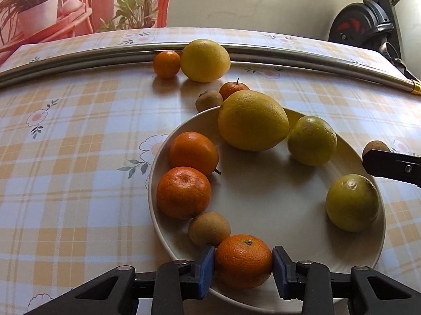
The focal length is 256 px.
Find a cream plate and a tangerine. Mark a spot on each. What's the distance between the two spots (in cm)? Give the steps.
Cream plate: at (281, 199), depth ≈ 21.5 cm
Tangerine: at (243, 260), depth ≈ 13.1 cm
Offset across the image ≈ 4.4 cm
Depth offset = 21.5 − 13.1 = 8.4 cm
Straight-line distance = √(offset across the image² + depth offset²) = √(4.4² + 8.4²) = 9.5 cm
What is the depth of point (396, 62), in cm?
69.8
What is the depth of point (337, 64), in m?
0.364
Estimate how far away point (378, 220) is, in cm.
19.4
